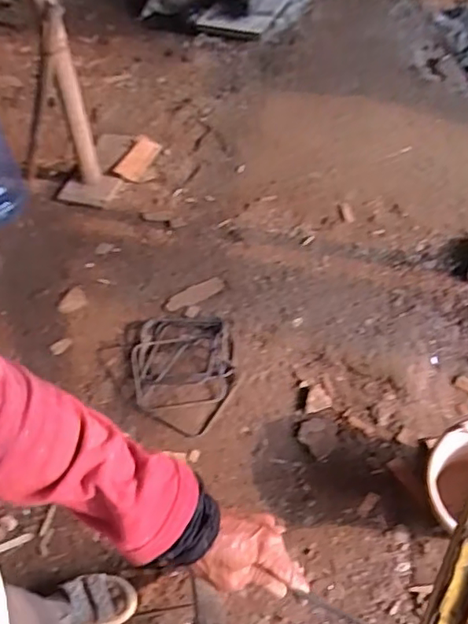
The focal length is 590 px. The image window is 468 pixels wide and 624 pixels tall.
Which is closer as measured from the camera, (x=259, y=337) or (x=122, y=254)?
(x=259, y=337)

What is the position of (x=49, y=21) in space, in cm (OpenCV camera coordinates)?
(-51.3, -78.6, 183.1)

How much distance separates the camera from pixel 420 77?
2460 millimetres

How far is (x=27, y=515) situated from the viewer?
142.8 cm

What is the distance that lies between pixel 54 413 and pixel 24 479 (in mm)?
51

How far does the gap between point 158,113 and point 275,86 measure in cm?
58.2

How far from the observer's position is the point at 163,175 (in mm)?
2336

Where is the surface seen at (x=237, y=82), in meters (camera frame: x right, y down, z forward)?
(0.019, -0.886, 2.546)

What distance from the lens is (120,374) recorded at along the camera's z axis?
1.628m

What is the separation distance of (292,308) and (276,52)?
1280mm

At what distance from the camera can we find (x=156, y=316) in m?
1.749

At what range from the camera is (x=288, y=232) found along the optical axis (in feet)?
6.377

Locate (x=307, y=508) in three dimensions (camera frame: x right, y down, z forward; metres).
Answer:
(0.179, 0.479, 1.367)

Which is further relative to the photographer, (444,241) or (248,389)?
(444,241)

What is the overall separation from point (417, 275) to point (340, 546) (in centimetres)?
83.6

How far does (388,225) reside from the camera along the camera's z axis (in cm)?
188.9

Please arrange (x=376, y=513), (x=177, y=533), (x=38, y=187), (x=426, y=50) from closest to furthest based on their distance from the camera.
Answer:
(x=177, y=533) → (x=376, y=513) → (x=38, y=187) → (x=426, y=50)

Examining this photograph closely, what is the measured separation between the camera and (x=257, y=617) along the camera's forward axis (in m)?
1.220

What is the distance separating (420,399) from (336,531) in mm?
413

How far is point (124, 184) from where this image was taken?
230.6 centimetres

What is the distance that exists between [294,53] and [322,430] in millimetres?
1718

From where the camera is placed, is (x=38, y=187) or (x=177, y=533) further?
(x=38, y=187)

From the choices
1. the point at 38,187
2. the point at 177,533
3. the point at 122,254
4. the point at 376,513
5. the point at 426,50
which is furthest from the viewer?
the point at 426,50
